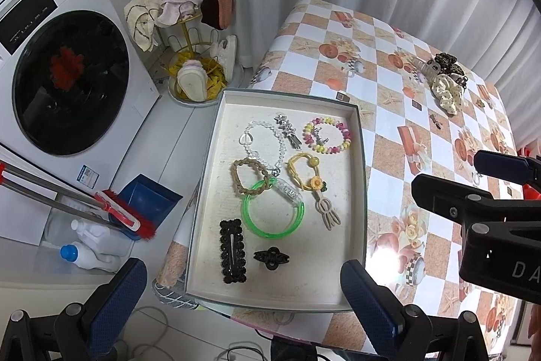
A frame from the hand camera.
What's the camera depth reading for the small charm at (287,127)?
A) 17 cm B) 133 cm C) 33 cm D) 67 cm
C

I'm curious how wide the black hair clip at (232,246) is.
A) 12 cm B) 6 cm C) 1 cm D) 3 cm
D

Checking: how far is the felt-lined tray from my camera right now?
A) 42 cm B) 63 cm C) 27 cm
C

